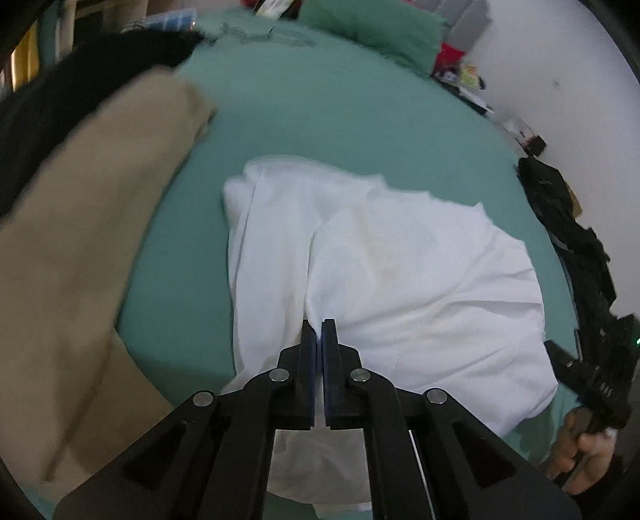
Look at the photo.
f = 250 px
Query: Tell which is farther away: the point at 317,213 or the point at 126,181.
Result: the point at 317,213
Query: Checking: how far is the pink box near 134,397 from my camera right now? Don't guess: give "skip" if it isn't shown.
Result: skip
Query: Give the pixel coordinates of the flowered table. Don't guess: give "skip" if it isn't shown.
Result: skip
Query: Point to the crumpled white garment, then give the depth in cm. Don't guess: give "skip" if it isn't shown.
Result: 400,256, 16.1 cm
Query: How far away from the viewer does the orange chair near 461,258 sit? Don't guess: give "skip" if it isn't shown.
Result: skip
Query: Is the green bed sheet near 340,119 less than 50 cm out from the lens? Don't guess: give "skip" if it isn't shown.
Result: yes
